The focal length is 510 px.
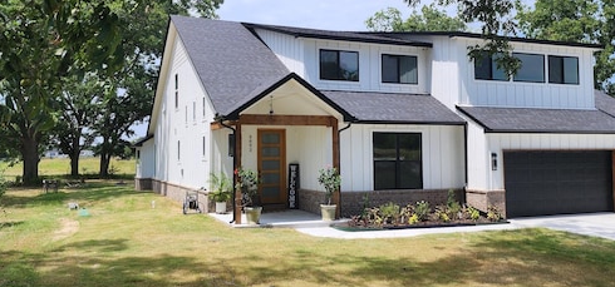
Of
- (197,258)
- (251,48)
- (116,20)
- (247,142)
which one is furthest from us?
(251,48)

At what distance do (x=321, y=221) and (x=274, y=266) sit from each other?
544cm

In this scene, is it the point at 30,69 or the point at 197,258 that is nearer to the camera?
the point at 30,69

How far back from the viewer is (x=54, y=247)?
10526mm

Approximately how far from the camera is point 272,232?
12661 millimetres

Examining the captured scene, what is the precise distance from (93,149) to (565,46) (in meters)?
34.5

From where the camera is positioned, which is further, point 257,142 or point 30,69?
point 257,142

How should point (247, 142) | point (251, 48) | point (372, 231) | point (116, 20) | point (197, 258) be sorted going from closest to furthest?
point (116, 20)
point (197, 258)
point (372, 231)
point (247, 142)
point (251, 48)

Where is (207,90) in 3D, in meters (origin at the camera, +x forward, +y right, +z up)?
(15.34, -3.02, 1.59)

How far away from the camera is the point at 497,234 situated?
41.7 ft

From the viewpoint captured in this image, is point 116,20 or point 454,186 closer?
point 116,20

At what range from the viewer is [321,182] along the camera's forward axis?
1435 centimetres

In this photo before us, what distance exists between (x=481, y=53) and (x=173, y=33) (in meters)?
13.5

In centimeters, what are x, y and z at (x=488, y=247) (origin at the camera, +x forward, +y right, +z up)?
(1098, 382, -219)

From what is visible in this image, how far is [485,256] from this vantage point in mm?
10022

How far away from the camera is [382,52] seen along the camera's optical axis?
691 inches

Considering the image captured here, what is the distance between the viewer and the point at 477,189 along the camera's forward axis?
51.5 feet

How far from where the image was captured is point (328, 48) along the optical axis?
16976 mm

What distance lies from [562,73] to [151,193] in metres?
18.3

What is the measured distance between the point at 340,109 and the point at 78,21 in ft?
34.7

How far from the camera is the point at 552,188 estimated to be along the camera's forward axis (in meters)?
16.5

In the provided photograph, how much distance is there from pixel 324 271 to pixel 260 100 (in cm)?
665

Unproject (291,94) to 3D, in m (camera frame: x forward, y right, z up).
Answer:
(14.51, -0.45, 1.39)
